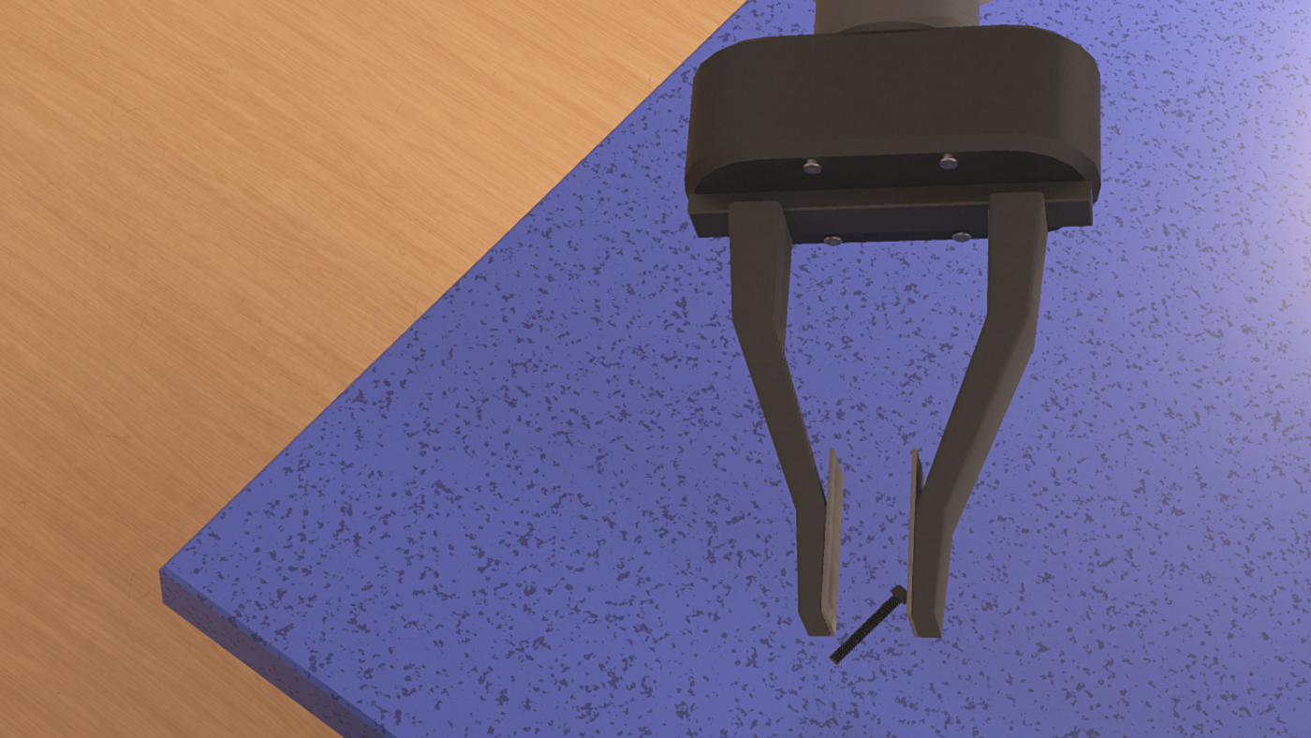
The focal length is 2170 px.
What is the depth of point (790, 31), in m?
1.022
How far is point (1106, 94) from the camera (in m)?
1.025
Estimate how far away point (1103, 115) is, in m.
1.016
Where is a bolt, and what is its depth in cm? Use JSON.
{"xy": [870, 624], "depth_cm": 50.8}
